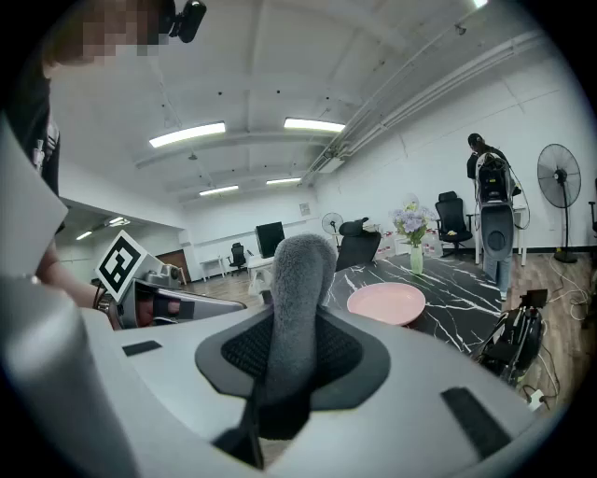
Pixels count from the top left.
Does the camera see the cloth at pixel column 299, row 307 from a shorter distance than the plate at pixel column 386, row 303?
yes

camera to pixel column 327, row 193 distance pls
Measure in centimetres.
556.1 centimetres

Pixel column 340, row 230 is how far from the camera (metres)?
1.349 metres

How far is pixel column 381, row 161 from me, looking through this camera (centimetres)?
301.5 centimetres

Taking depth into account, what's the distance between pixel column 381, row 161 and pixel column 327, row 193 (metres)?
2.699 metres

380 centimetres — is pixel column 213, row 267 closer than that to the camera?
no

